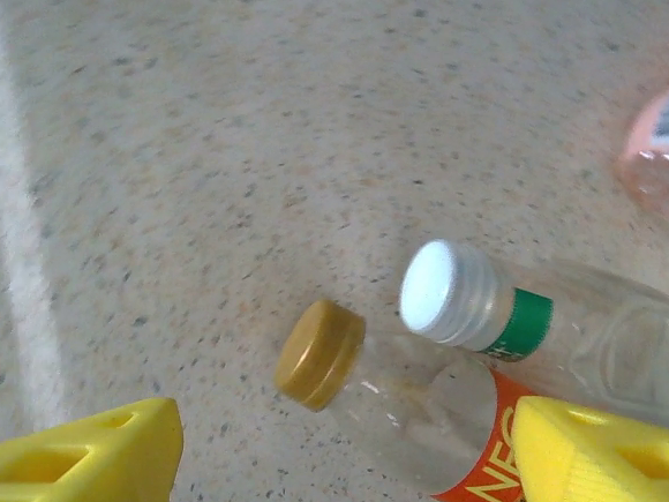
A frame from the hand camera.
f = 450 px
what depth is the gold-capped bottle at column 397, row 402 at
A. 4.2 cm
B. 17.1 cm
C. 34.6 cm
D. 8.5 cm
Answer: B.
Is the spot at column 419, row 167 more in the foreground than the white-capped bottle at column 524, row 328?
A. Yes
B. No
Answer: B.
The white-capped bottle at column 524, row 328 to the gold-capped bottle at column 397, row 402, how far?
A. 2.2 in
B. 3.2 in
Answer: A.
